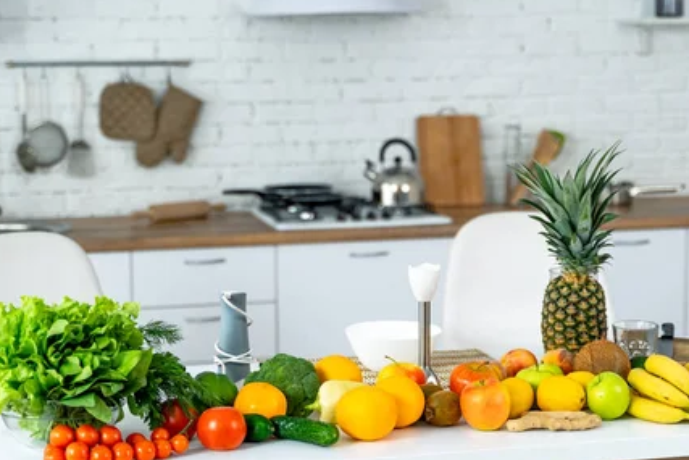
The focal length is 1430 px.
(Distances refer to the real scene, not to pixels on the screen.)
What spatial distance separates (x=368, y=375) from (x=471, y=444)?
580 mm

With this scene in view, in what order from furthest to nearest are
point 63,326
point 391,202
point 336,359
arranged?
point 391,202, point 336,359, point 63,326

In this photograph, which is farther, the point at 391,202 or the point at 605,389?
the point at 391,202

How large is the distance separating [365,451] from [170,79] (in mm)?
3118

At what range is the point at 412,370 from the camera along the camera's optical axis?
2790mm

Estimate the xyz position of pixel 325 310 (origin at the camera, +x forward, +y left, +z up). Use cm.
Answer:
(494, 7, -28)

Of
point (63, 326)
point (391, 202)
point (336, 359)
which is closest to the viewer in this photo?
point (63, 326)

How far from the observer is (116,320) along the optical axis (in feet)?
8.08

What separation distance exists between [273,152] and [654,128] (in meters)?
1.57

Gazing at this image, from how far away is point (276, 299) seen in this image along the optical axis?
4.90 metres

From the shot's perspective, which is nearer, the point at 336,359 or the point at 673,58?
the point at 336,359

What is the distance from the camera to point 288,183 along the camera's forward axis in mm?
5537

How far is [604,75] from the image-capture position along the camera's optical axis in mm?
5734

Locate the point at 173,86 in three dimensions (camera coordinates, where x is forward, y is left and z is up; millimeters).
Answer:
(5373, 639, 537)

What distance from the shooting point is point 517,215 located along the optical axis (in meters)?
4.24

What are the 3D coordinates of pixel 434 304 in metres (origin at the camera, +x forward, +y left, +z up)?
(5.02, -0.32, -0.26)

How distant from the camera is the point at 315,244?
194 inches

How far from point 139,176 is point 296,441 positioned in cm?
300

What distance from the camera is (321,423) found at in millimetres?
2544

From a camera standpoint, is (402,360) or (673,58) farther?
(673,58)

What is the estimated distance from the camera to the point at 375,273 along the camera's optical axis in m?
4.97

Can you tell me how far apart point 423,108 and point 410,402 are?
3086 millimetres

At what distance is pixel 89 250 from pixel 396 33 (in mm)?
1563
